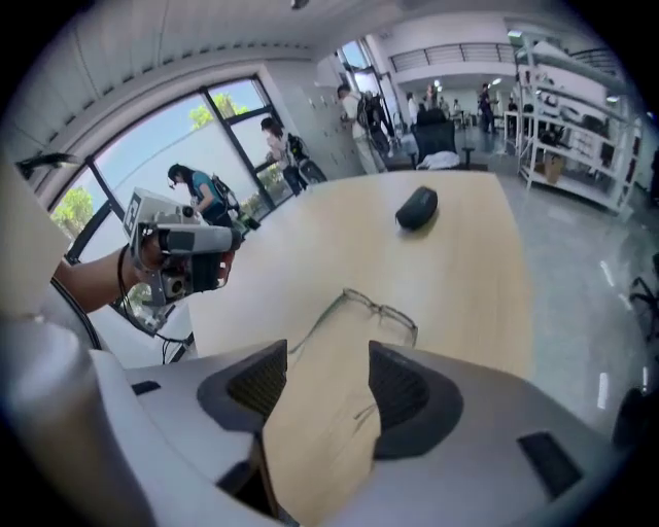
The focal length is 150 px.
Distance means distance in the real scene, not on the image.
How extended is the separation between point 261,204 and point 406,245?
7.904 feet

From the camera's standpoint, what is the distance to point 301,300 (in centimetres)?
34.5

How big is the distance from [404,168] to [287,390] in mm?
3146

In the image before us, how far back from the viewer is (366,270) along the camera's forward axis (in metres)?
0.326

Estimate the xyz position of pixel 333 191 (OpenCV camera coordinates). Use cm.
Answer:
(2.5, -36.9, 74.4)

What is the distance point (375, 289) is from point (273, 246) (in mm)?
451

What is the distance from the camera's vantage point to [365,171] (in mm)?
2625

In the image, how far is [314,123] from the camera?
1727mm

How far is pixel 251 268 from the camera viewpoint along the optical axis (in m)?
0.554

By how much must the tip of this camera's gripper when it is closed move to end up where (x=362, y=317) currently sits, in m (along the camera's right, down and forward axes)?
(0.067, 0.038, 0.151)

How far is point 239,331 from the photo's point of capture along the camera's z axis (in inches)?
13.92

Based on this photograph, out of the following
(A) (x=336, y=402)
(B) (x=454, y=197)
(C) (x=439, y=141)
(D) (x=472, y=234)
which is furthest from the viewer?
(C) (x=439, y=141)

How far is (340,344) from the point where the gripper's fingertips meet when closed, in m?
0.158

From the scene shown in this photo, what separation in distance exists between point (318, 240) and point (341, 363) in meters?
0.356

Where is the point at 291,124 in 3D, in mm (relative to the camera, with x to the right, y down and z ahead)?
(-553, -2164, 1877)

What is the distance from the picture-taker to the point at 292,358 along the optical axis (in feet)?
0.836

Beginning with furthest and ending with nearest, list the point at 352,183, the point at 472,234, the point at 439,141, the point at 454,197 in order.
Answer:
the point at 439,141
the point at 352,183
the point at 454,197
the point at 472,234

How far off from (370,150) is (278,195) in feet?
5.360

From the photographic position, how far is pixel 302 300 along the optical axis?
1.126ft

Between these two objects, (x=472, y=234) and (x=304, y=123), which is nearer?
(x=472, y=234)

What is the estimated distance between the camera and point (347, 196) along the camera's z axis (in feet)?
2.093

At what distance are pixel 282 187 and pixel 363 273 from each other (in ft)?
8.504

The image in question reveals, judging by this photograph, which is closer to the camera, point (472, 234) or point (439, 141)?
point (472, 234)

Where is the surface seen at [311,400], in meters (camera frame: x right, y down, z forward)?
(-0.025, 0.205, 0.191)

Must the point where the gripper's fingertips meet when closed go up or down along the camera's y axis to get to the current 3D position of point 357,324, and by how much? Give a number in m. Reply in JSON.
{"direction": "down", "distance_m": 0.049}

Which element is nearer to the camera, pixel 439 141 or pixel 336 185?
pixel 336 185

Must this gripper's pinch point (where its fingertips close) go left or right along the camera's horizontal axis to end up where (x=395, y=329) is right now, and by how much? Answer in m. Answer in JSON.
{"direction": "right", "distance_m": 0.111}
